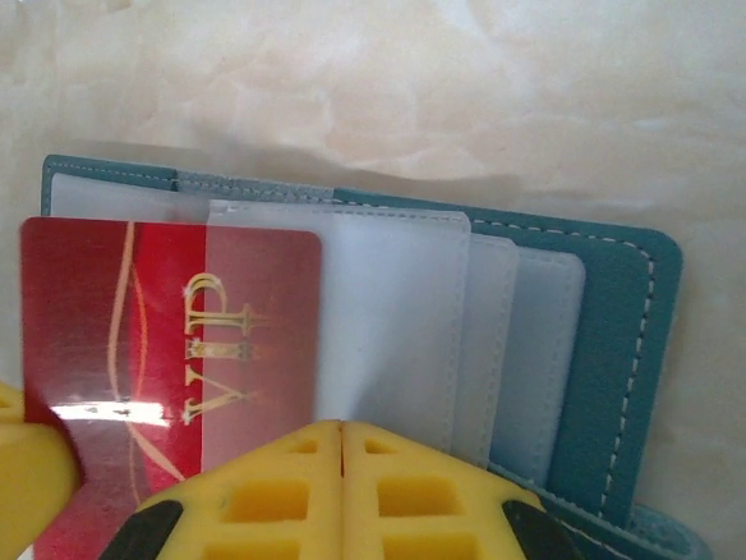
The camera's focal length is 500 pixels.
1. In the wrist camera image, does the gripper need to move up or down to point straight at the teal cover at (625,330)?
up
2. For alignment with the red credit card at (120,330), would you move the gripper left or right?
left
3. The red credit card at (120,330): how far in front of the fingers, along the direction the hand points (inches)? Just the number.
0.4
4. how far sideways is the teal cover at (625,330) from the tool tip
In inches, please.
right by 1.7
